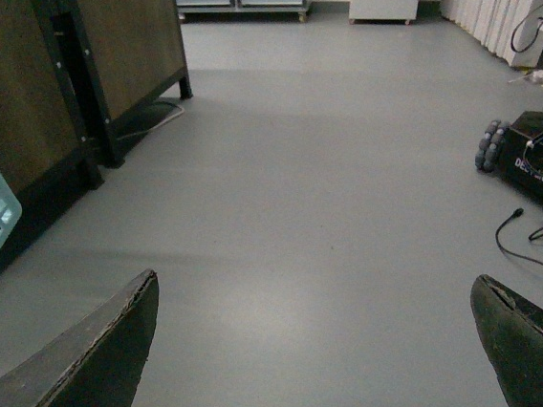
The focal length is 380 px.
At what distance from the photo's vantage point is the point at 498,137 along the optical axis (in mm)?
1082

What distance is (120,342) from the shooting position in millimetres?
80

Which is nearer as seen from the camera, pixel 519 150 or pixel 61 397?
pixel 61 397

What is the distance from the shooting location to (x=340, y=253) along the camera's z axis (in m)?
0.890

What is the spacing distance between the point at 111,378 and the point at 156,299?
0.024 metres

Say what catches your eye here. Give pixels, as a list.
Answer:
- grey floor (312, 177)

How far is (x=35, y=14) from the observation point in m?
0.920

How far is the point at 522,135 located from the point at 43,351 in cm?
118.5

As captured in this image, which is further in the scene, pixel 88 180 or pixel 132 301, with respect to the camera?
pixel 88 180

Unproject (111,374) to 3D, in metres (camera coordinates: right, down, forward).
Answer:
(-0.032, 0.035, 0.078)

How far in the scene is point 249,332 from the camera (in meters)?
0.720

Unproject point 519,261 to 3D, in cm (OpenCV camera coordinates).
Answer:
(57.0, 13.3, 85.1)

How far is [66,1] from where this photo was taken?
0.998m

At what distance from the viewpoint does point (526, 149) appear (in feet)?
3.221

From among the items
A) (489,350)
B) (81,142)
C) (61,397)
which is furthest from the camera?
(81,142)

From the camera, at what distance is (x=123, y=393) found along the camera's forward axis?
8.3 centimetres

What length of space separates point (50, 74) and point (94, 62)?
169mm

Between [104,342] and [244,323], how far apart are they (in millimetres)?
695
